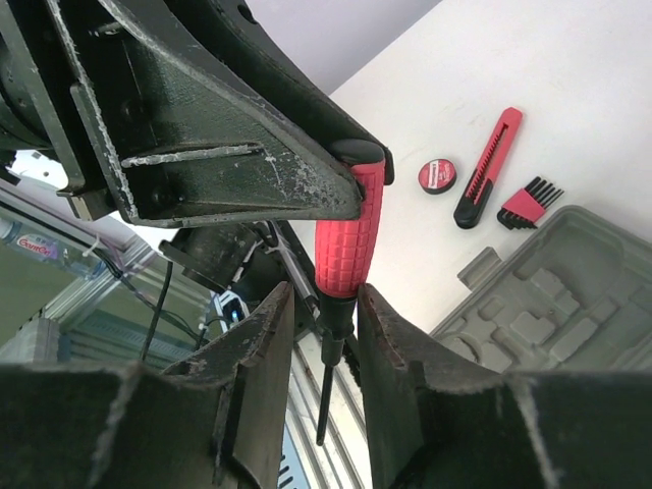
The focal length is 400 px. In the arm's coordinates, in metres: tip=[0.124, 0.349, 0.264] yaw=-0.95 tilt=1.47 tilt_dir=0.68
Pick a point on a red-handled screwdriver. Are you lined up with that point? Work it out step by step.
Red-handled screwdriver: pixel (351, 233)
Going straight down, the gripper lands at: (324, 289)
Offset right in the picture ≈ 0.023 m
Offset up in the picture ≈ 0.006 m
Picture right, in the arm's axes = (cos(yaw), sin(yaw)) = (cos(-0.95), sin(-0.95)) = (0.582, -0.813)
Picture up, in the arm's axes = (-sin(yaw), cos(yaw)) = (0.813, 0.582)
Move = offset right × picture right + offset up × picture up = 0.023 × (0.582, -0.813) + 0.006 × (0.813, 0.582) = (0.018, -0.015) m
New position = tip + move = (0.124, 0.349) + (0.018, -0.015) = (0.142, 0.334) m
Length of the move = √(0.018² + (-0.015)²) = 0.023 m
Lined up (within 0.02 m)? 0.023 ≥ 0.02, so no
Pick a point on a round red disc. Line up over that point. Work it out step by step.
Round red disc: pixel (436, 175)
Going straight down, the gripper lands at: (324, 289)
Offset right in the picture ≈ 0.008 m
Offset up in the picture ≈ 0.245 m
Picture right, in the arm's axes = (cos(yaw), sin(yaw)) = (cos(-0.95), sin(-0.95)) = (0.582, -0.813)
Picture up, in the arm's axes = (-sin(yaw), cos(yaw)) = (0.813, 0.582)
Move = offset right × picture right + offset up × picture up = 0.008 × (0.582, -0.813) + 0.245 × (0.813, 0.582) = (0.204, 0.136) m
New position = tip + move = (0.124, 0.349) + (0.204, 0.136) = (0.328, 0.485) m
Length of the move = √(0.204² + 0.136²) = 0.245 m
Lined up already (within 0.02 m)? 0.245 ≥ 0.02, so no
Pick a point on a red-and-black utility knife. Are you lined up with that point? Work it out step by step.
Red-and-black utility knife: pixel (489, 168)
Going straight down, the gripper lands at: (324, 289)
Offset right in the picture ≈ 0.064 m
Offset up in the picture ≈ 0.231 m
Picture right, in the arm's axes = (cos(yaw), sin(yaw)) = (cos(-0.95), sin(-0.95)) = (0.582, -0.813)
Picture up, in the arm's axes = (-sin(yaw), cos(yaw)) = (0.813, 0.582)
Move = offset right × picture right + offset up × picture up = 0.064 × (0.582, -0.813) + 0.231 × (0.813, 0.582) = (0.225, 0.082) m
New position = tip + move = (0.124, 0.349) + (0.225, 0.082) = (0.349, 0.431) m
Length of the move = √(0.225² + 0.082²) = 0.239 m
Lined up (within 0.02 m)? 0.239 ≥ 0.02, so no
